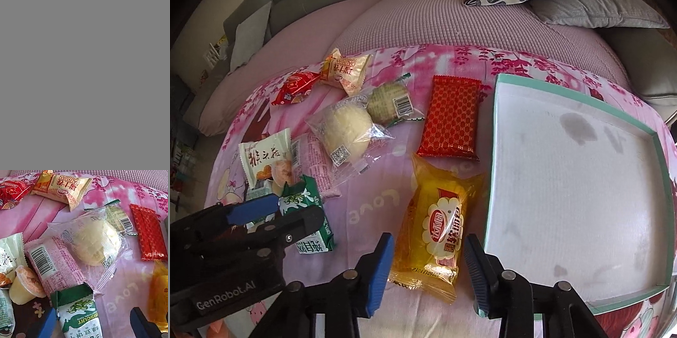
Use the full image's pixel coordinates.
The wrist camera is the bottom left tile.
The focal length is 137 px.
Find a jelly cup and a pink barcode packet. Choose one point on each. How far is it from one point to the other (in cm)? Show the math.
Jelly cup: pixel (25, 285), depth ≈ 13.2 cm
Pink barcode packet: pixel (56, 266), depth ≈ 14.9 cm
Gap in the image plane ≈ 3.8 cm
Depth gap = 14.9 - 13.2 = 1.7 cm
Distance = √(gap in the image plane² + depth gap²) = √(3.8² + 1.7²) = 4.2 cm
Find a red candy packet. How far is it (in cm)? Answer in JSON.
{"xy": [8, 195], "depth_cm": 15.1}
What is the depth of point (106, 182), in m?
0.24
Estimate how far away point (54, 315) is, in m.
0.11
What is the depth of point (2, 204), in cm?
17.0
